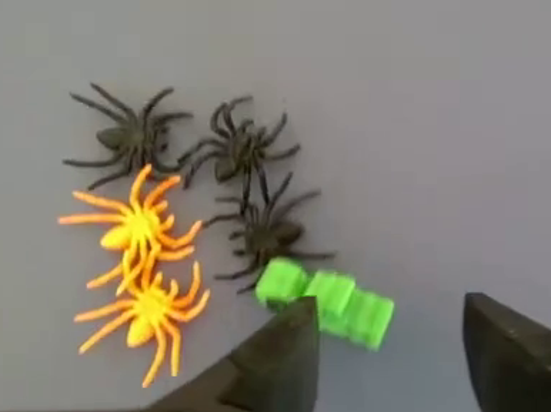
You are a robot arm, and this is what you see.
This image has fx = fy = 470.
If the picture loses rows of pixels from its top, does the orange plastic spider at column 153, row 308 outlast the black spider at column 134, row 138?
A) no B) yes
B
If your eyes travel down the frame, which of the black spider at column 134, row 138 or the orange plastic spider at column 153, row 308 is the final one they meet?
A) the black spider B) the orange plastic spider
B
